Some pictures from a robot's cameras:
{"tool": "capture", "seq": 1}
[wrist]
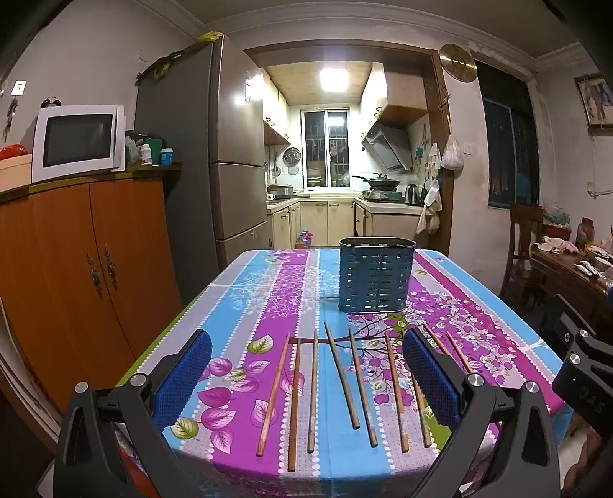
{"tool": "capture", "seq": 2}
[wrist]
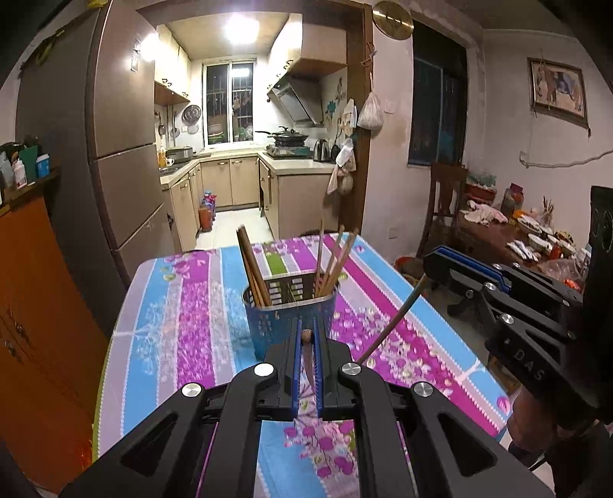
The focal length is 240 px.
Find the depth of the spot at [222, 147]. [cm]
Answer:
Estimated at 310.0 cm.
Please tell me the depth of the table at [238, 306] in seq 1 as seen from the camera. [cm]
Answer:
I'd estimate 51.3 cm.
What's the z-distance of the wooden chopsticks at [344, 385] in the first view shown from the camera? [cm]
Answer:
The camera is 28.9 cm from the wooden chopsticks at [344, 385] in the first view shown.
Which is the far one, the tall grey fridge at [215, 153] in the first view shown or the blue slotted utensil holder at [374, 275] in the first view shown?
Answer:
The tall grey fridge is the farther one.
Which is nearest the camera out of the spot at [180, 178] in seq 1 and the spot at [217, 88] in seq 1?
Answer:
Looks like the spot at [217, 88] in seq 1.
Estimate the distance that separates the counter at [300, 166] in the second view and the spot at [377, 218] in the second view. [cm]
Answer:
It comes to 72.6 cm.
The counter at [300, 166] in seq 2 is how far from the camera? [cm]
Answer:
Depth: 176.2 cm.
